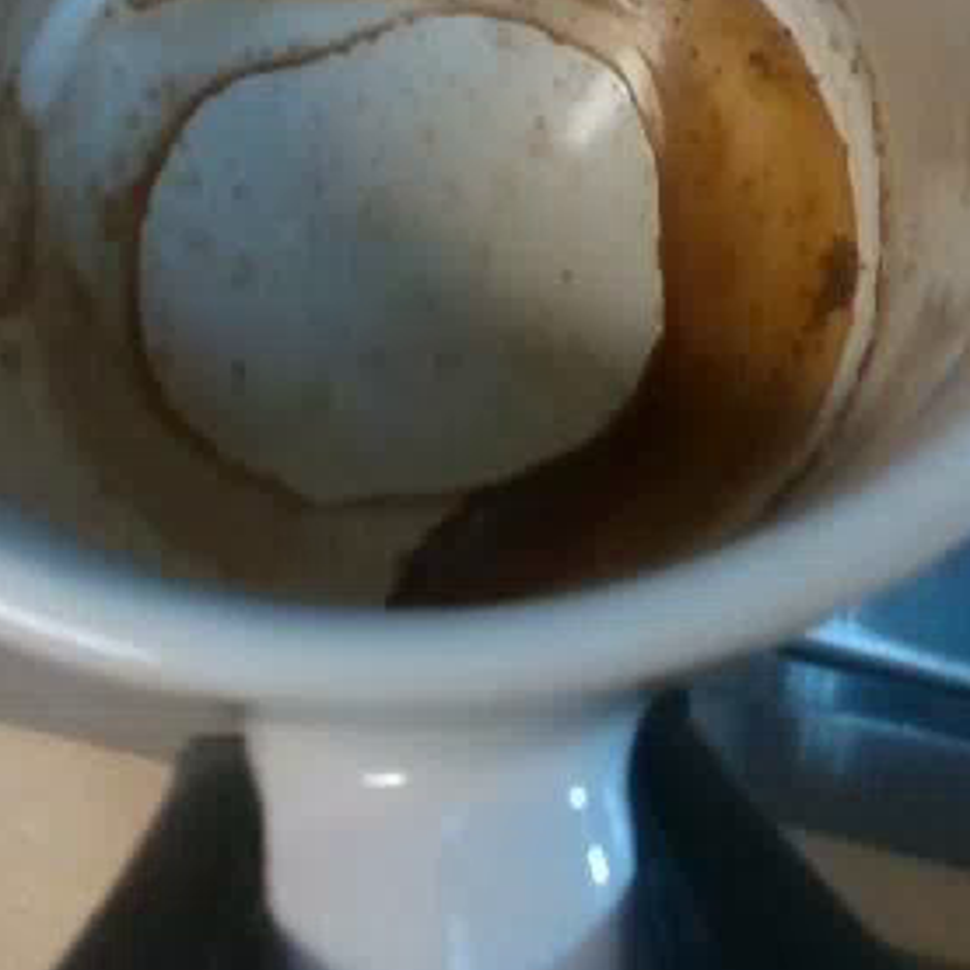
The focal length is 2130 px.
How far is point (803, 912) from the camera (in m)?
0.087
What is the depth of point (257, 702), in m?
0.091
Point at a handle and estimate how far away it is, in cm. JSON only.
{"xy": [449, 863], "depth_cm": 9.6}
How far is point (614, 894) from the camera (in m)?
0.096
